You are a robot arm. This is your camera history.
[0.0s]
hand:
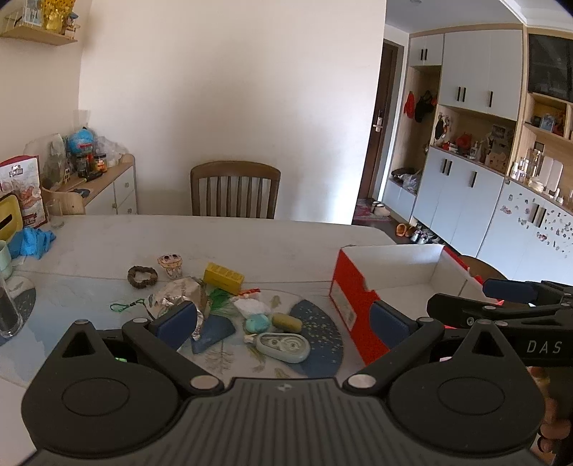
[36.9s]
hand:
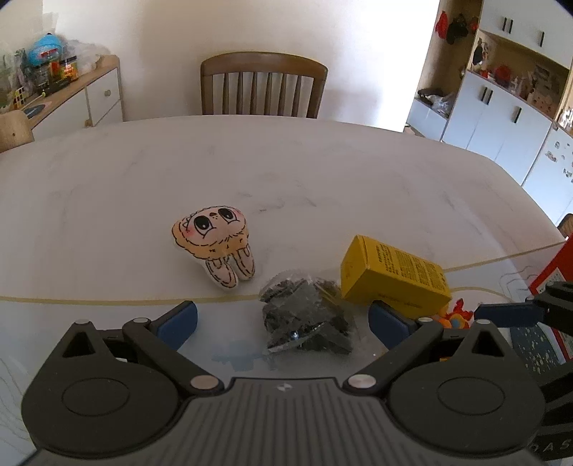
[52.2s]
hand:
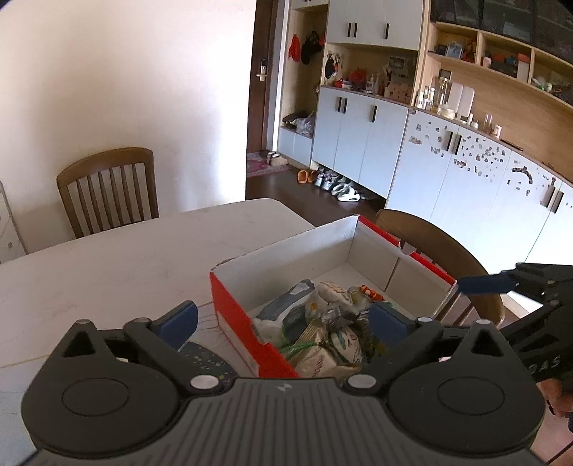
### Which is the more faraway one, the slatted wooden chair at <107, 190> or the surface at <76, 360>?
the slatted wooden chair at <107, 190>

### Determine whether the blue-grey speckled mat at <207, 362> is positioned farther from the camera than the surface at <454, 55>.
nope

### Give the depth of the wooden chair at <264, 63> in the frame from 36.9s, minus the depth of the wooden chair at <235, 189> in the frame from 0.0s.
-576mm

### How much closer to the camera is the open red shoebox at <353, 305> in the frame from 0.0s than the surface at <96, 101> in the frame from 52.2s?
373mm

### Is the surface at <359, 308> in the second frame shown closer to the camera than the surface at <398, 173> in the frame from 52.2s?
yep

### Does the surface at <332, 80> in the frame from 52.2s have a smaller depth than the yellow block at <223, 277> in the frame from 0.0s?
nope

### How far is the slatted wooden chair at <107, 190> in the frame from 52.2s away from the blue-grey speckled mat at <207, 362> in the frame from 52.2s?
approx. 1027mm

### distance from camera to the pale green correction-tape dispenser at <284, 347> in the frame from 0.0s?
approx. 379mm

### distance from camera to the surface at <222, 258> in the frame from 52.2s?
approx. 499mm

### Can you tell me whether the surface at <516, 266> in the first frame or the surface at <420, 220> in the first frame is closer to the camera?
the surface at <516, 266> in the first frame

